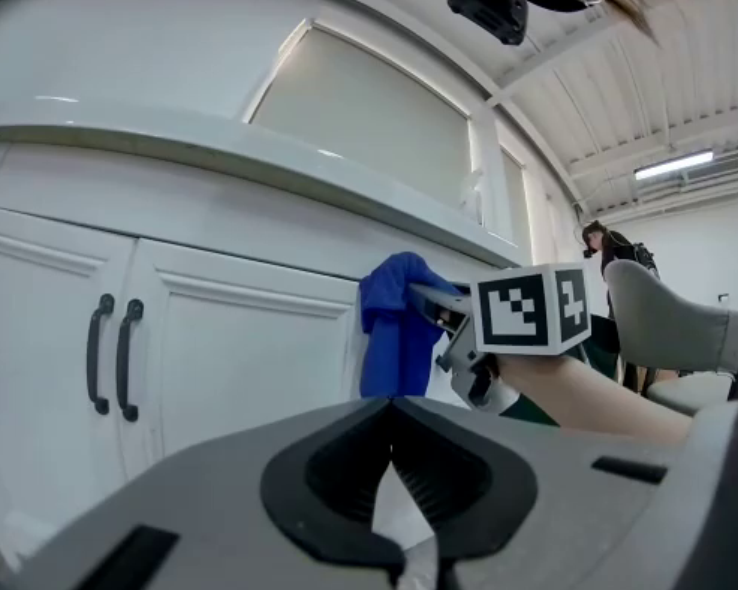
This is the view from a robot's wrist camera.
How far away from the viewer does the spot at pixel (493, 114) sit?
I'd estimate 169.3 centimetres.
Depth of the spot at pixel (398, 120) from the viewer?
It's about 129.7 centimetres away.
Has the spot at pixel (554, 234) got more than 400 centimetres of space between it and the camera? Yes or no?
No.
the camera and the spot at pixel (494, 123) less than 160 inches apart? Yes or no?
Yes.
